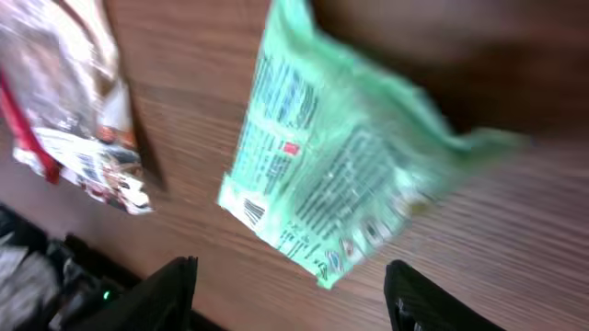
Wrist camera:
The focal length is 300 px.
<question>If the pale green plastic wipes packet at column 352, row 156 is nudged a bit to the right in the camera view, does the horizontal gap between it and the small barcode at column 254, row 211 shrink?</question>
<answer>No.</answer>
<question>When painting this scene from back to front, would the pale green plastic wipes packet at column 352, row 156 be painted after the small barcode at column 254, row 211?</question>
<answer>Yes.</answer>
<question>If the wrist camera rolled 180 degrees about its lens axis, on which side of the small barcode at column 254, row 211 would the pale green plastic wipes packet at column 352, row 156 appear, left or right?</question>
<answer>Left.</answer>
